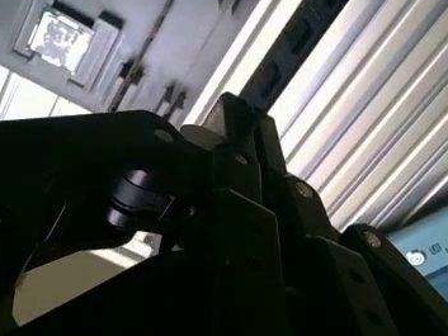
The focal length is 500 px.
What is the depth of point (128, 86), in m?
0.345
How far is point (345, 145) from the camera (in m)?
0.396
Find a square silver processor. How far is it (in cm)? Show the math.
Pixel: (60, 39)
Endpoints: (36, 27), (85, 54)
Size in pixels = √((85 − 36)² + (54 − 27)²) = 56 px
Real size ≈ 3.7 cm
Depth = focal length × real size / size in pixels = 500 × 3.7 / 56 = 33.0 cm
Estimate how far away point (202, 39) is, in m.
0.351
